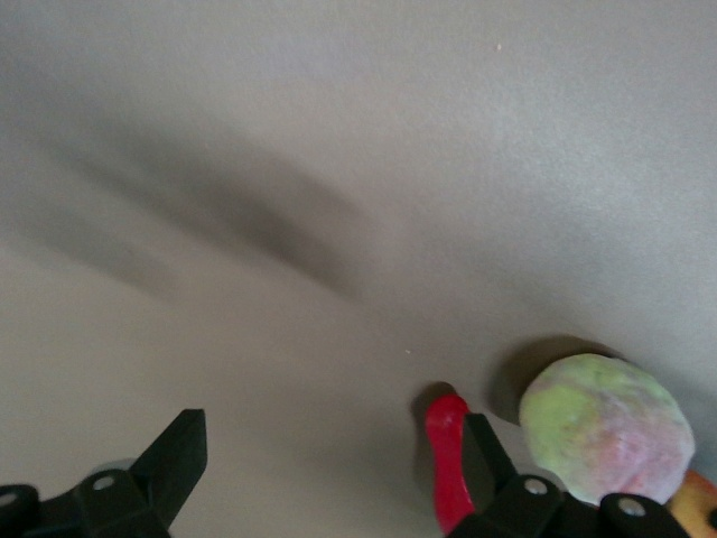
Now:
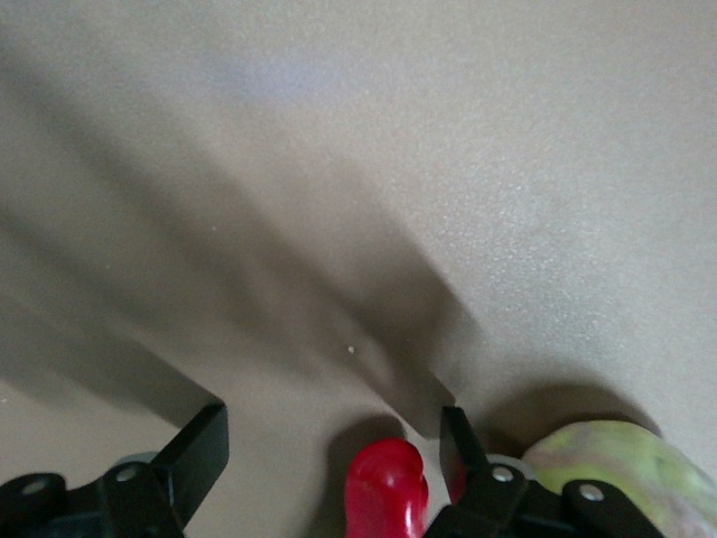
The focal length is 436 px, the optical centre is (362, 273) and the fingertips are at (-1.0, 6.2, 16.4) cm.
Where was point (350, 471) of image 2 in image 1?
[427, 417]
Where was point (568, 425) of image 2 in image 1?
[551, 363]
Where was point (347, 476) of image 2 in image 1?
[426, 421]
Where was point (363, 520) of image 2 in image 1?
[440, 443]
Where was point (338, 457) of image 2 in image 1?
[418, 411]
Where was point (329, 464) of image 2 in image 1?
[415, 417]
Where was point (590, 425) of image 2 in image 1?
[564, 360]
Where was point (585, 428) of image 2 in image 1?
[561, 362]
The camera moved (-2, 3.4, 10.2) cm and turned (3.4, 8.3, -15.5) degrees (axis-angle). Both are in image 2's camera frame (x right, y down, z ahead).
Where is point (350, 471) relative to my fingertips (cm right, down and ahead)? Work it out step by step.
Same point in image 1: (427, 417)
Lens distortion: small
Without the rotation = (427, 417) rotated by (-3.4, -8.3, 15.5) degrees = (320, 449)
Disparity in x = 320 - 350 = -30 px
Pixels from centre = 320 - 362 = -42 px
Depth = (focal length * move right - pixels from centre * move ahead) / disparity = (436 * (-2) - (-42) * 10.2) / (-30) = (-872 - (-428.4)) / (-30) = -443.6 / (-30) = 14.8 cm
Right of the camera = (x - centre x) * depth / focal length = (350 - 362) * 14.8 / 436 = -0.4 cm
Down from the camera = (y - centre y) * depth / focal length = (471 - 273) * 14.8 / 436 = 6.7 cm
Offset = (right, down, depth) - fingertips = (-0.4, 6.7, 14.8) - (-1.0, 6.2, 16.4) = (0.6, 0.5, -1.6) cm
Is that point where the fingertips would close? yes
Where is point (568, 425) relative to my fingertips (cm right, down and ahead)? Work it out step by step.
Same point in image 1: (551, 363)
Lens distortion: small
Without the rotation = (551, 363) rotated by (-3.4, -8.3, 15.5) degrees = (450, 423)
Disparity in x = 450 - 568 = -118 px
Pixels from centre = 450 - 362 = 88 px
Depth = (focal length * move right - pixels from centre * move ahead) / disparity = (436 * (-2) - 88 * 10.2) / (-118) = (-872 - 897.6) / (-118) = -1769.6 / (-118) = 15.0 cm
Right of the camera = (x - centre x) * depth / focal length = (568 - 362) * 15.0 / 436 = 7.1 cm
Down from the camera = (y - centre y) * depth / focal length = (425 - 273) * 15.0 / 436 = 5.2 cm
Offset = (right, down, depth) - fingertips = (7.1, 5.2, 15.0) - (-1.0, 6.2, 16.4) = (8.1, -1.0, -1.4) cm
Is that point where the fingertips would close? no
